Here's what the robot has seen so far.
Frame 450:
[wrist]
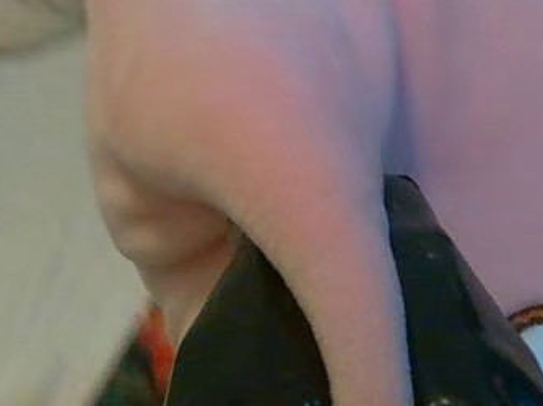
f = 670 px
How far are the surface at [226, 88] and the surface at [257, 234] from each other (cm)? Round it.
2 centimetres.

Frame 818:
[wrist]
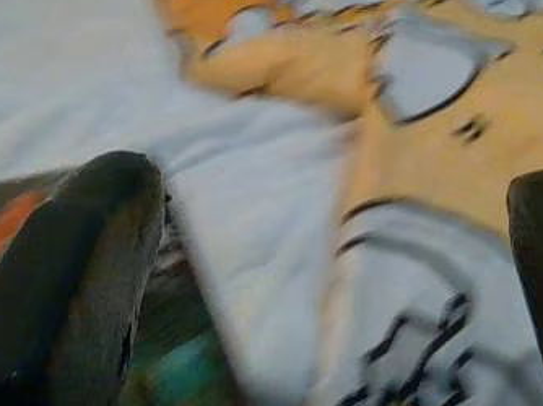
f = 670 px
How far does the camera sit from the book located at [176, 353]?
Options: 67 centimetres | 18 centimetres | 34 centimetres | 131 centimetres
34 centimetres

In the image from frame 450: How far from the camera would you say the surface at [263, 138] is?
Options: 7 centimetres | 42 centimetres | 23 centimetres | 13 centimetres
7 centimetres

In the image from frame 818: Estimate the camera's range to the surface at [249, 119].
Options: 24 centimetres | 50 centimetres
50 centimetres

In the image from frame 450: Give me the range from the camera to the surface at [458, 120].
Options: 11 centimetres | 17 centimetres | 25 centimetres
11 centimetres

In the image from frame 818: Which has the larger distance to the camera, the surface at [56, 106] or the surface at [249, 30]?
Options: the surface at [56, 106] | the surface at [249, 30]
the surface at [249, 30]

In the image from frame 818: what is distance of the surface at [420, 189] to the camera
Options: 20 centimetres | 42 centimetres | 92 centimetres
42 centimetres

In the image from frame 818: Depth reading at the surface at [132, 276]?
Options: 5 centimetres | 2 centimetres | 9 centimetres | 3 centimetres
9 centimetres

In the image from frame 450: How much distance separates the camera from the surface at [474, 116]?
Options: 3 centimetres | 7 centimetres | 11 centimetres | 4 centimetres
11 centimetres

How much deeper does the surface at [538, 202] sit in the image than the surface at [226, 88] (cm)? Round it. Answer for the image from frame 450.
4 centimetres.

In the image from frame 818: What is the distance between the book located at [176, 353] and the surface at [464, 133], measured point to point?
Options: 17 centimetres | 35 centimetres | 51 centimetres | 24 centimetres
24 centimetres

